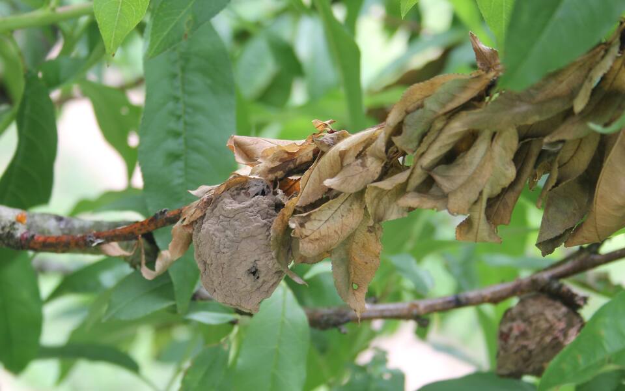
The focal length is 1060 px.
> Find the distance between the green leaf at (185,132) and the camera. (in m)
~0.421 m
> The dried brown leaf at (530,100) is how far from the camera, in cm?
~29.4 cm
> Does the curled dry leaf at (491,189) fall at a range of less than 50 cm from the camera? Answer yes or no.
Yes
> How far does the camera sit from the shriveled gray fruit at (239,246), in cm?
~32.3 cm
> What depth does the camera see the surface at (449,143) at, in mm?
~303 mm
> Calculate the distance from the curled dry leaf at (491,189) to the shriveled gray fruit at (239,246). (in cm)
~7.8 cm
